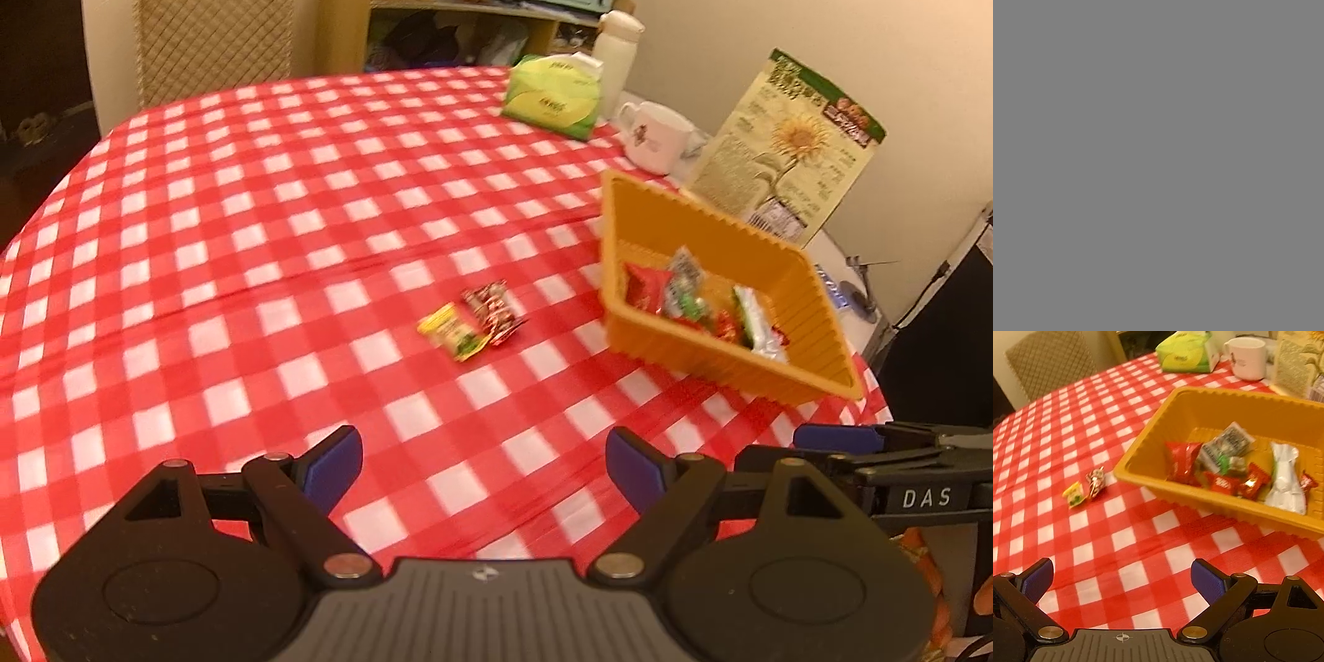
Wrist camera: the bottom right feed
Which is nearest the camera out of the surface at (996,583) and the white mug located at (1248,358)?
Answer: surface at (996,583)
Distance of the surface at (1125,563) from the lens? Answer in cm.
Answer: 27.3
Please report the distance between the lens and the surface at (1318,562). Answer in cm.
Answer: 22.4
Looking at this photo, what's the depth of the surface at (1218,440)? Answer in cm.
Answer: 33.3
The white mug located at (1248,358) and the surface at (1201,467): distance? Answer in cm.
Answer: 30.4
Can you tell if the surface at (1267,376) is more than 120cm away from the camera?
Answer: No
